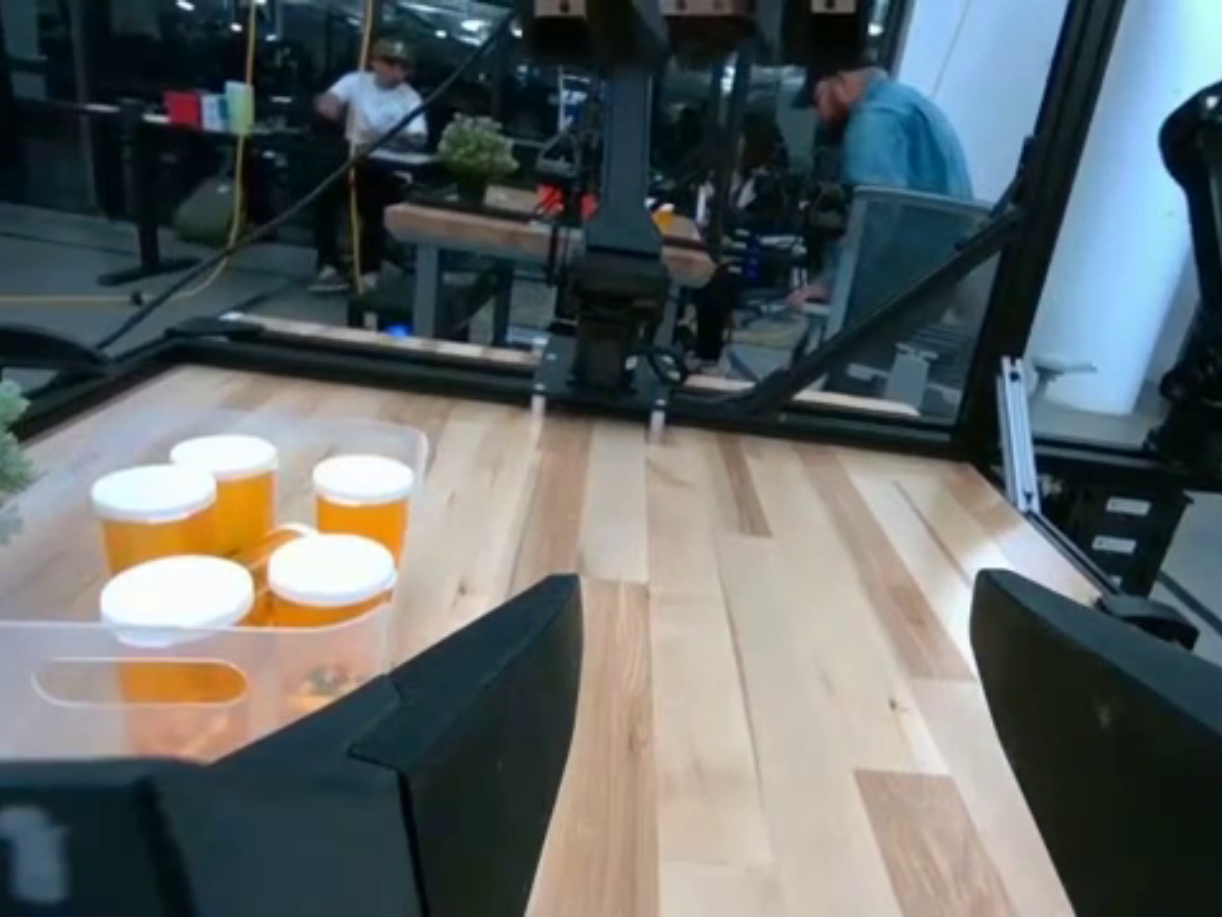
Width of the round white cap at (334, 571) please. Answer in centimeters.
4.3 centimeters
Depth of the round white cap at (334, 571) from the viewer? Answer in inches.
11.6 inches
